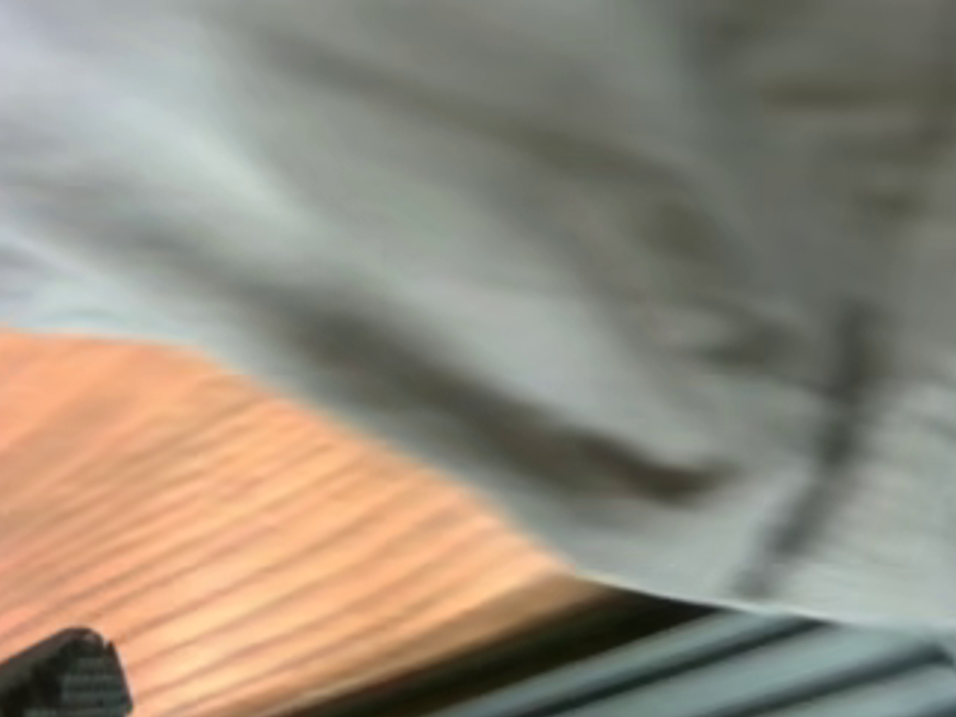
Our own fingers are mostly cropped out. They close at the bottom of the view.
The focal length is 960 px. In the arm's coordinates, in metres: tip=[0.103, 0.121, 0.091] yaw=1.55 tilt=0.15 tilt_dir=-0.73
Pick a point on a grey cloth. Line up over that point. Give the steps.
Grey cloth: at (703, 149)
Going straight down, the gripper lands at: (622, 242)
Offset right in the image ≈ 0.015 m
Offset up in the image ≈ 0.019 m
Image right, in the arm's axes = (cos(yaw), sin(yaw)) = (cos(1.55), sin(1.55)) = (0.021, 1.000)
Image up, in the arm's axes = (-sin(yaw), cos(yaw)) = (-1.000, 0.021)
Move = offset right * image right + offset up * image up = 0.015 * (0.021, 1.000) + 0.019 * (-1.000, 0.021) = (-0.019, 0.015) m
Target = tip + move = (0.103, 0.121) + (-0.019, 0.015) = (0.084, 0.136) m
Distance to move = sqrt((-0.019)^2 + 0.015^2) = 0.024 m
Lined up before the move (within 0.02 m)? 0.024 >= 0.02, so no
